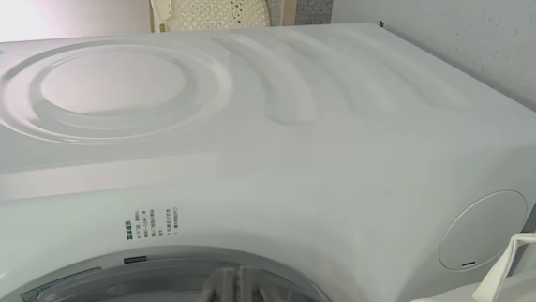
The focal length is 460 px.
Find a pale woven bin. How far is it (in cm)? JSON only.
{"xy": [196, 2], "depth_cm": 95.8}
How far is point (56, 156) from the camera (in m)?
0.40
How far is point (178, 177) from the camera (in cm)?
39.0
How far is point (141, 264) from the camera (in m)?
0.40
